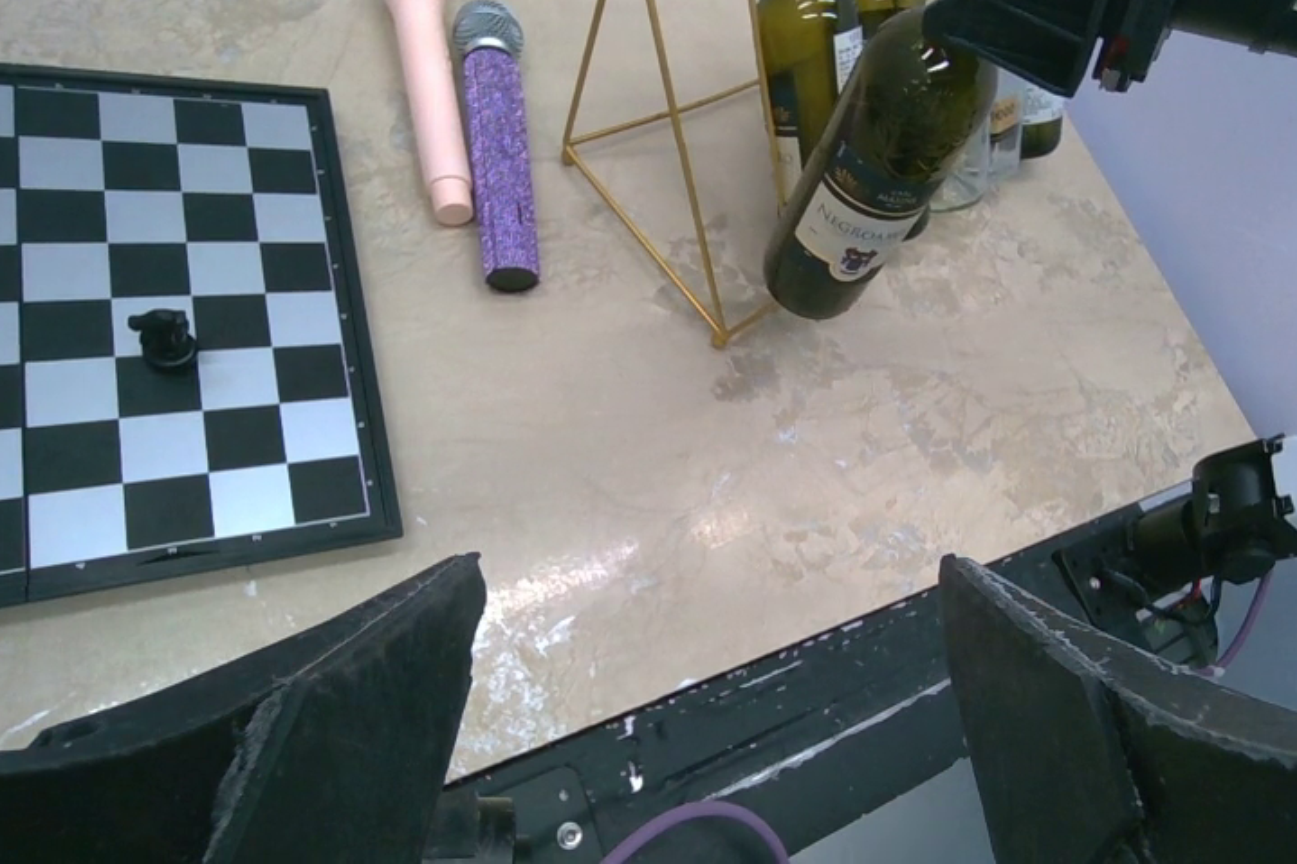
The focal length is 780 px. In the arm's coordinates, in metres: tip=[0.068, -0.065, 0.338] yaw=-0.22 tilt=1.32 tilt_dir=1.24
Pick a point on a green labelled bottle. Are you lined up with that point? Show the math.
Green labelled bottle: at (911, 110)
Spot straight below the gripper: (498, 726)
Offset right in the image ≈ 0.131 m
Offset up in the image ≈ 0.268 m
Image right, in the arm's axes = (cos(yaw), sin(yaw)) = (cos(-0.22), sin(-0.22)) = (0.976, -0.218)
Image up, in the arm's axes = (-sin(yaw), cos(yaw)) = (0.218, 0.976)
Move = offset right × image right + offset up × image up = 0.131 × (0.976, -0.218) + 0.268 × (0.218, 0.976) = (0.186, 0.233) m
Target = tip + move = (0.068, -0.065) + (0.186, 0.233) = (0.254, 0.168) m
Length of the move = √(0.186² + 0.233²) = 0.298 m
Lined up (within 0.02 m)? 0.298 ≥ 0.02, so no
